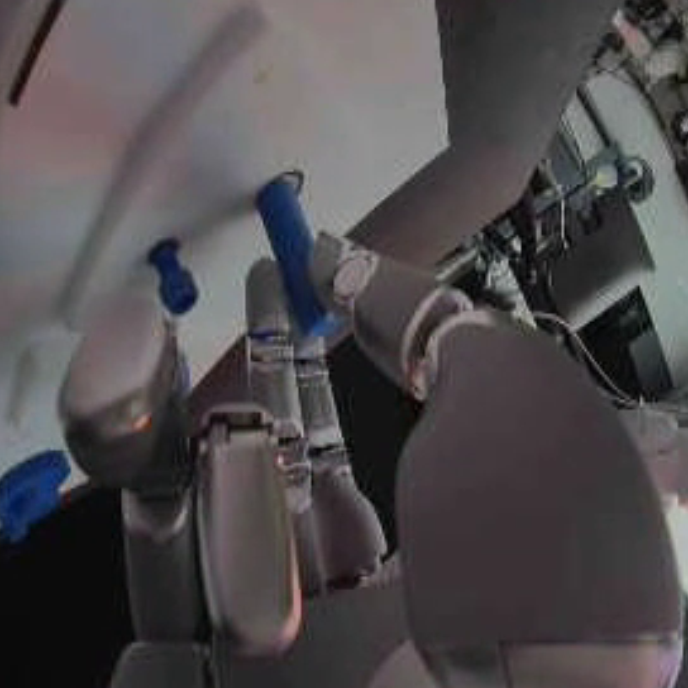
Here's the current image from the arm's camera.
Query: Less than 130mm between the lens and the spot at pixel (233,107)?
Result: Yes
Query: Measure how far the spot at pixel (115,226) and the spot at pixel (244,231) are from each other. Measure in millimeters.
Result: Estimated: 61mm.
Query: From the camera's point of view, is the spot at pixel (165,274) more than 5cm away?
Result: Yes
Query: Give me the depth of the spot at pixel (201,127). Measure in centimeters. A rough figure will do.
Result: Depth: 9cm.
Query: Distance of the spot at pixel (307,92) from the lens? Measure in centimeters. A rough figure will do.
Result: Its depth is about 11cm.
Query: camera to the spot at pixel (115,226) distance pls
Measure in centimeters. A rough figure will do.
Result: 9cm from the camera.
